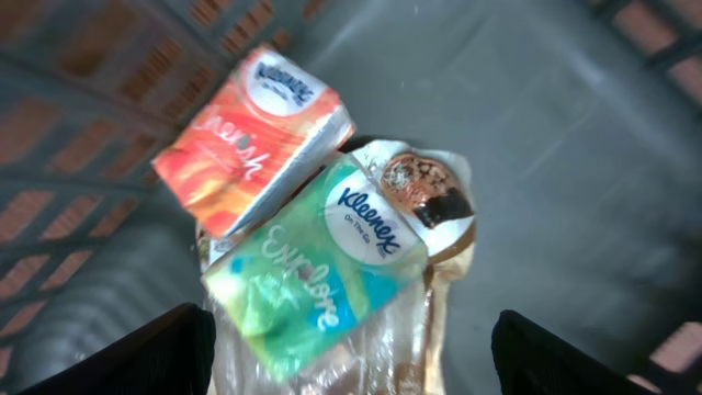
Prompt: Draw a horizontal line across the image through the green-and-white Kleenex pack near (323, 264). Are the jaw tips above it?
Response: no

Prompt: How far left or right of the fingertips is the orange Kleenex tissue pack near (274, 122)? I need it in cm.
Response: 3.2 cm left

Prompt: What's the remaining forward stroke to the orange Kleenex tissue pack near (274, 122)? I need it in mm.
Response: ~77 mm

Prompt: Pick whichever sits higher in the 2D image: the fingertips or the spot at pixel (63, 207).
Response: the spot at pixel (63, 207)

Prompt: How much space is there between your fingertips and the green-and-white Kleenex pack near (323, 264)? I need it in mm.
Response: ~37 mm

